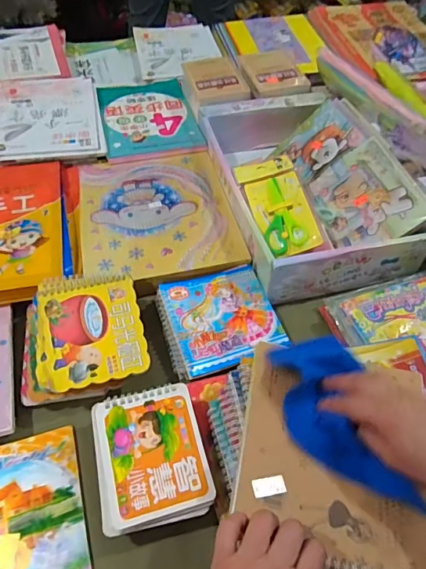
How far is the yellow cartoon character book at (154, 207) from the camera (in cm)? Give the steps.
Endpoints: (79, 243), (245, 243)
Real size ≈ 26.9 cm
Size in the image = 245 − 79 = 166 px
Focal length ≈ 450 px
Depth = focal length × real size ÷ size in the image = 450 × 26.9 ÷ 166 = 72.9 cm
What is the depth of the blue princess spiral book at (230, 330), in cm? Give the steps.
Endpoints: (164, 335), (272, 306)
Real size ≈ 15.5 cm
Size in the image = √((272 − 164)² + (335 − 306)²) = 112 px
Depth = focal length × real size ÷ size in the image = 450 × 15.5 ÷ 112 = 62.3 cm
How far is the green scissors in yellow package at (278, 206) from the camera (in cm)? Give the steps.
Endpoints: (260, 161), (299, 254)
Real size ≈ 15.3 cm
Size in the image = √((299 − 260)² + (254 − 161)²) = 101 px
Depth = focal length × real size ÷ size in the image = 450 × 15.3 ÷ 101 = 68.2 cm
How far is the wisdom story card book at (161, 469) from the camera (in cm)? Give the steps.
Endpoints: (129, 394), (162, 525)
Real size ≈ 14.3 cm
Size in the image = √((162 − 129)² + (525 − 394)²) = 135 px
Depth = focal length × real size ÷ size in the image = 450 × 14.3 ÷ 135 = 47.7 cm
